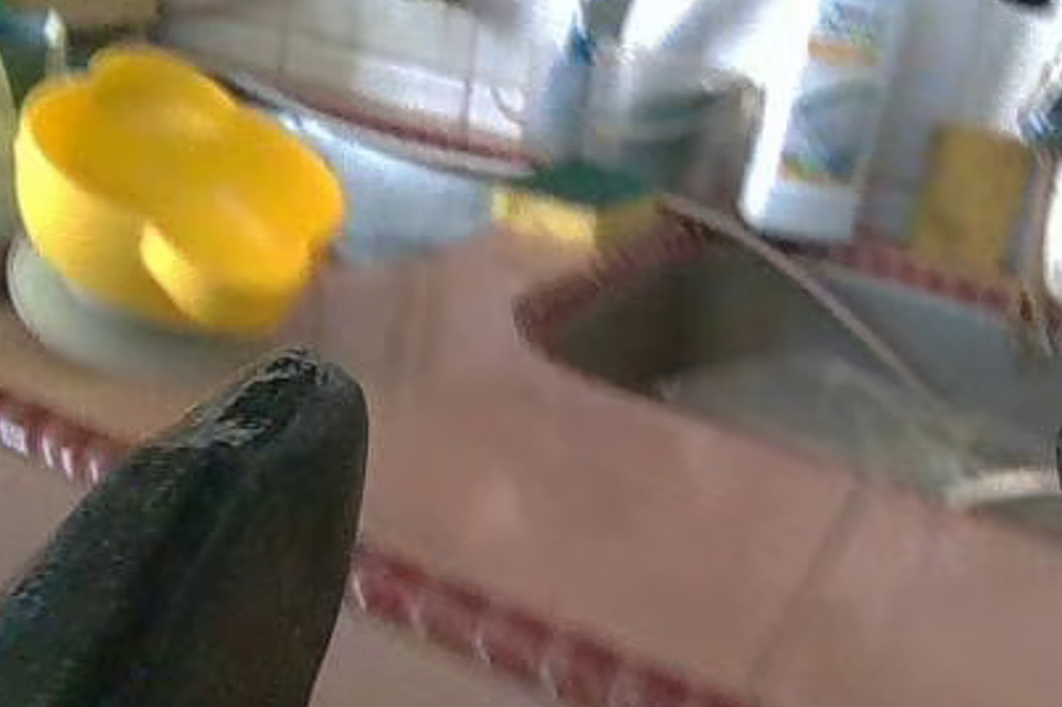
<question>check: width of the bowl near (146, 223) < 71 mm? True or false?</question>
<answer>false</answer>
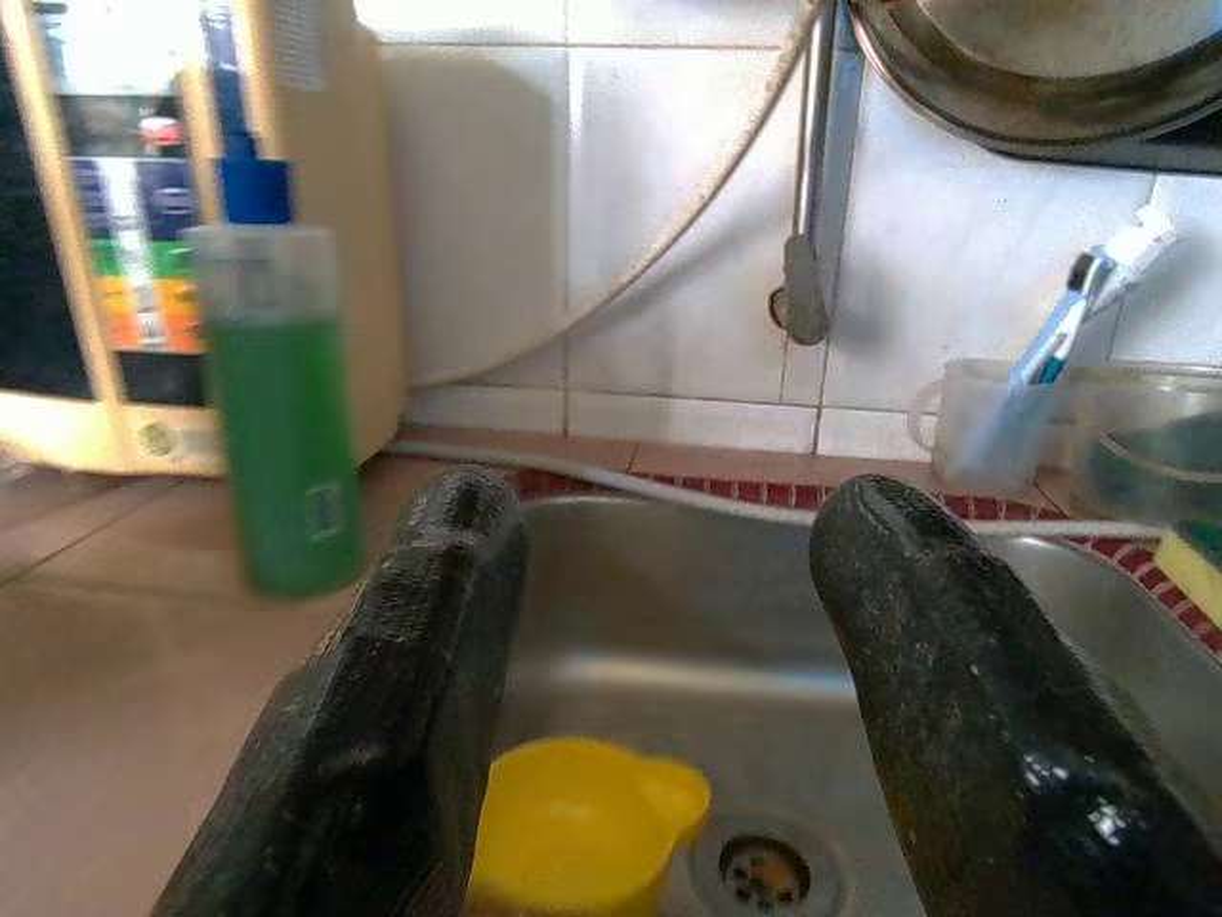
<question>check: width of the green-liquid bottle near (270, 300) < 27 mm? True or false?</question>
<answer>false</answer>
